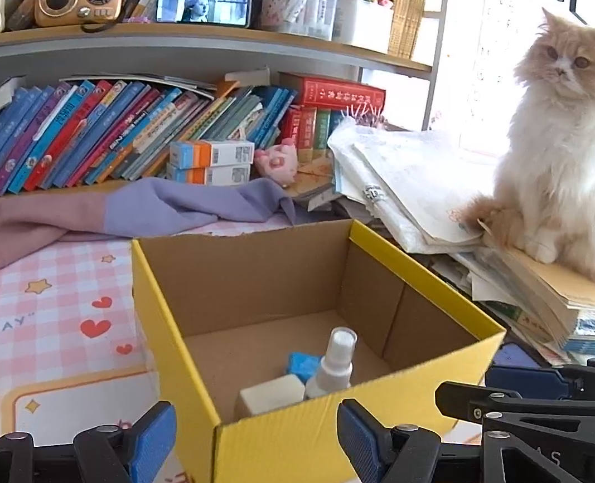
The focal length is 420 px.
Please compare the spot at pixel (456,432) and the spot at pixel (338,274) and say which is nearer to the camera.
The spot at pixel (456,432).

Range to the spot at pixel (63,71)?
Roughly 70.2 centimetres.

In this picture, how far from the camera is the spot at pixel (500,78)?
Roughly 131.5 centimetres.

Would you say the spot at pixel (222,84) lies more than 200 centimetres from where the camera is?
No.

